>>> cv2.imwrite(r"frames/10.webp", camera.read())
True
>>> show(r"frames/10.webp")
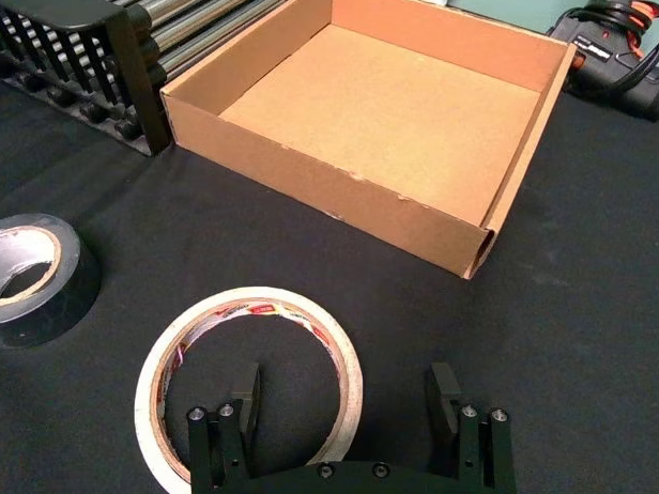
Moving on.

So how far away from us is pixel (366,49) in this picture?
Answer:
0.348 m, roughly.
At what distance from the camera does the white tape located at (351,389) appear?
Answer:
Estimated at 0.175 m.
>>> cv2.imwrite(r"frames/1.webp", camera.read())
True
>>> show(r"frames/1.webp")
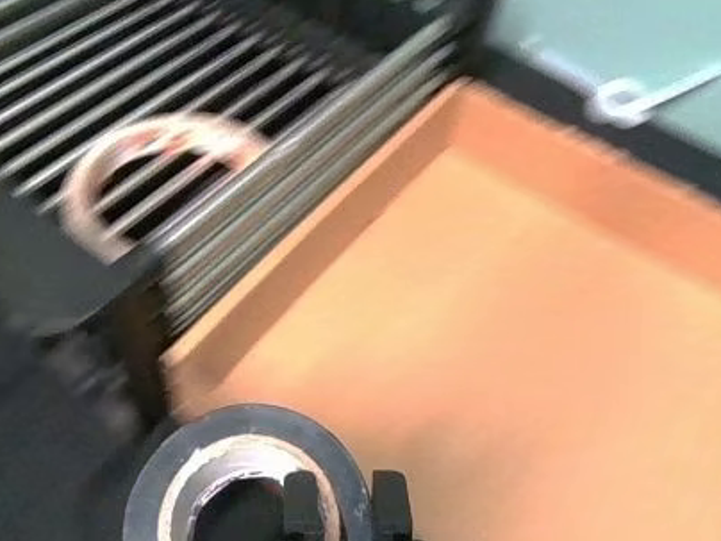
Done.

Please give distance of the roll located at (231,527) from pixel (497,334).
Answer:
Close to 0.132 m.
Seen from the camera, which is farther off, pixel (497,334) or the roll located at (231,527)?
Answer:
Pixel (497,334) is the farther one.
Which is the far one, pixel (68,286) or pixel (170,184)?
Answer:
My answer is pixel (170,184).
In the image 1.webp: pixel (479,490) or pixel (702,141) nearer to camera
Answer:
Pixel (479,490) is in front.
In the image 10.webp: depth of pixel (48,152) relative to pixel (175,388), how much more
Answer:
by 0.085 m
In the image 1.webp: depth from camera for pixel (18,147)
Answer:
0.329 m, roughly.
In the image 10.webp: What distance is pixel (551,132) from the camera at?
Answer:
About 0.293 m.
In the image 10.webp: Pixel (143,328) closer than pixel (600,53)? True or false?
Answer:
true
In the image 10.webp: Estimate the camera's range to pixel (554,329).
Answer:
Pixel (554,329) sits about 0.201 m away.
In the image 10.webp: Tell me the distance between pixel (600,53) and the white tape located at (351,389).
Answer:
My estimate is 0.295 m.
